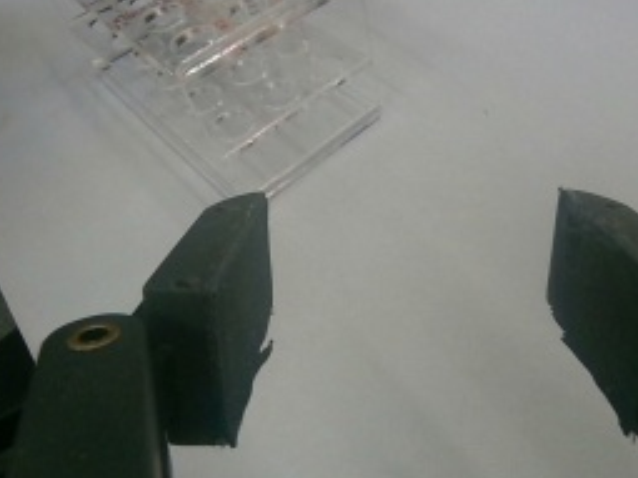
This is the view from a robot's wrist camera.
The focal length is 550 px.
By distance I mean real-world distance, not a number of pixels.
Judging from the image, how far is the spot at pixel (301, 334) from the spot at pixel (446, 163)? About 9.6 centimeters.
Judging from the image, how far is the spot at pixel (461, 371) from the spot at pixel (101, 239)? About 16.4 centimeters.
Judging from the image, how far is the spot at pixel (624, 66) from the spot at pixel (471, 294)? About 14.4 centimeters.
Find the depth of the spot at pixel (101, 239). About 24.7 centimeters.
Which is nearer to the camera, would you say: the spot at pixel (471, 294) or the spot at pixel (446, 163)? The spot at pixel (471, 294).
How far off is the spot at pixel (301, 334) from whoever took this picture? About 20.0 centimeters.
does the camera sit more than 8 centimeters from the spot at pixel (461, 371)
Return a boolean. True
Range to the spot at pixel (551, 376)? About 17.0 centimeters.
